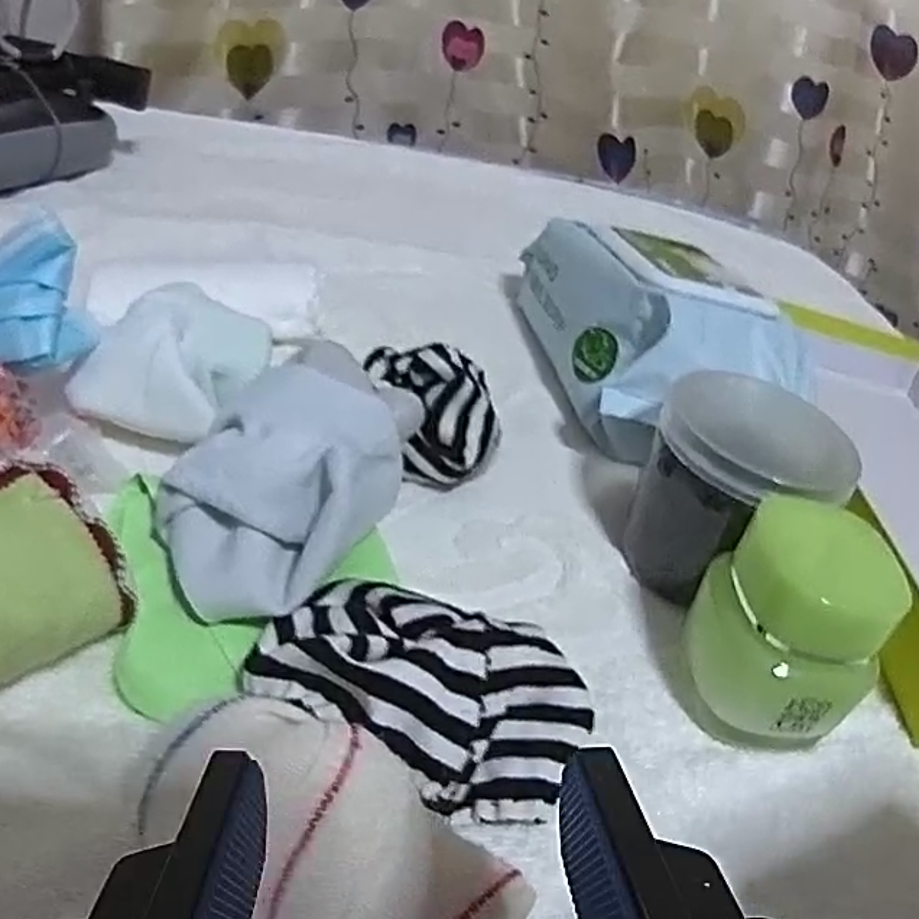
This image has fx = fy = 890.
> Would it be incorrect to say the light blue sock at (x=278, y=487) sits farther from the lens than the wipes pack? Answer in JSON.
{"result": "yes"}
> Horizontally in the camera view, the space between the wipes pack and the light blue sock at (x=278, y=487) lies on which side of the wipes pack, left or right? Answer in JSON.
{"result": "left"}
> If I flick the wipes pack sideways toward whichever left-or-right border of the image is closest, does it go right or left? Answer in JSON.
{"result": "right"}
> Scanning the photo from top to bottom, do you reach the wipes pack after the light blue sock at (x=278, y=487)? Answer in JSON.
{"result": "no"}
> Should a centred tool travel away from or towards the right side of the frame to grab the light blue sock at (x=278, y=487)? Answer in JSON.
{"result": "away from"}
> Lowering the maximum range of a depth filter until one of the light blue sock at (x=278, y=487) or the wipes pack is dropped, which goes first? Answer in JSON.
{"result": "the wipes pack"}
